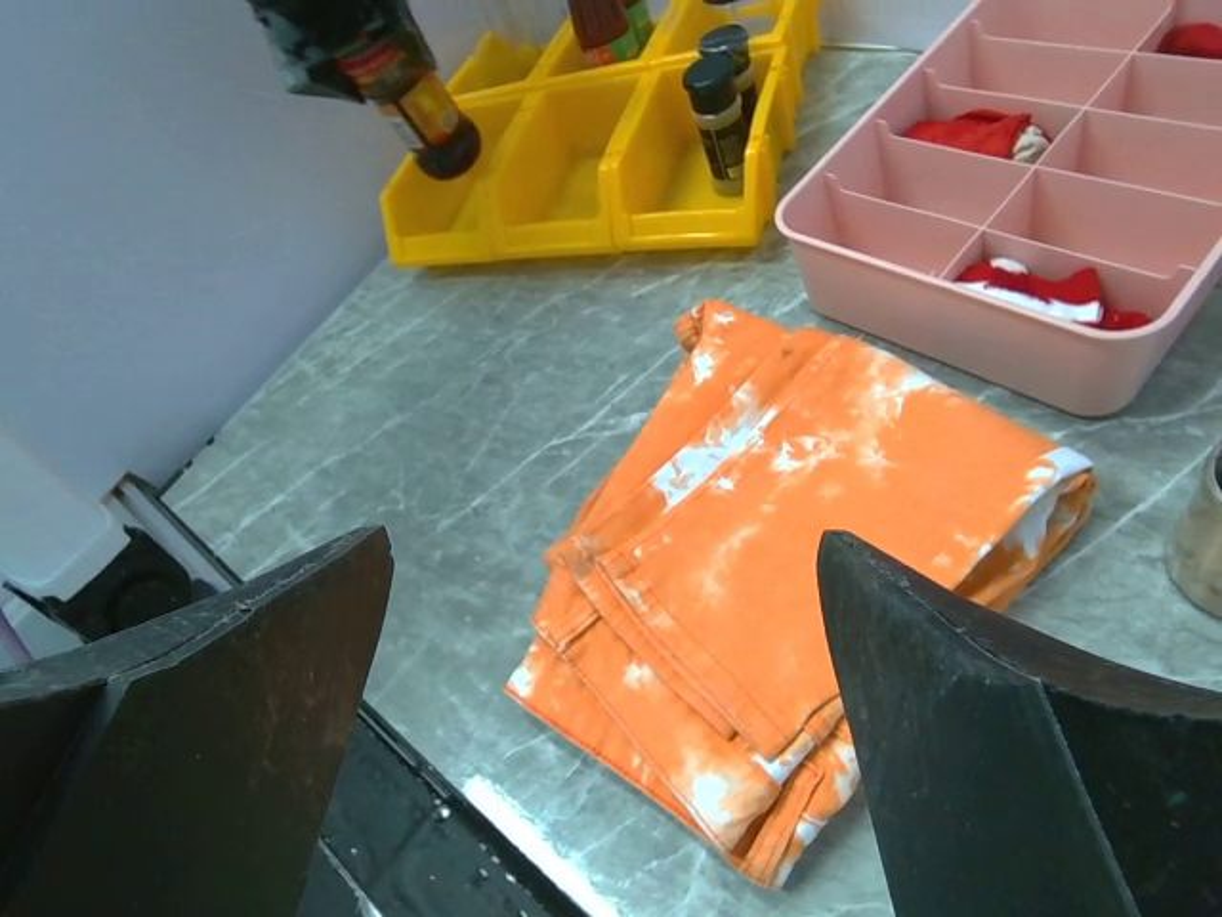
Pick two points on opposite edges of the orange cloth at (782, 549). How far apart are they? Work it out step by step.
Physical span: about 27.7 cm
Endpoints: (616, 770), (917, 373)
Span in pixels = sqrt((917 - 616)^2 + (770 - 373)^2) = 498 px
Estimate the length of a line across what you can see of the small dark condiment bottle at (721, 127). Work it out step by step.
Physical span: about 11.1 cm
Endpoints: (703, 57), (739, 194)
Span in pixels = sqrt((739 - 703)^2 + (194 - 57)^2) = 142 px
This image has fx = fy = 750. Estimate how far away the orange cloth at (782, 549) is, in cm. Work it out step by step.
Depth = focal length * physical span / span in pixels = 750 * 27.7 / 498 = 41.7 cm
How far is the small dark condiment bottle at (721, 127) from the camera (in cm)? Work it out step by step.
Depth = focal length * physical span / span in pixels = 750 * 11.1 / 142 = 58.6 cm
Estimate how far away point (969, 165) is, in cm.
48.9
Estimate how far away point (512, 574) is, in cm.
50.9
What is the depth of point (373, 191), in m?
0.802
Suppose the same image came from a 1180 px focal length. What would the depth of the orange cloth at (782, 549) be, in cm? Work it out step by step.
Depth = focal length * physical span / span in pixels = 1180 * 27.7 / 498 = 65.6 cm
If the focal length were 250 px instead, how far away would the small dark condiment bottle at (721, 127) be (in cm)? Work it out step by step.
Depth = focal length * physical span / span in pixels = 250 * 11.1 / 142 = 19.5 cm
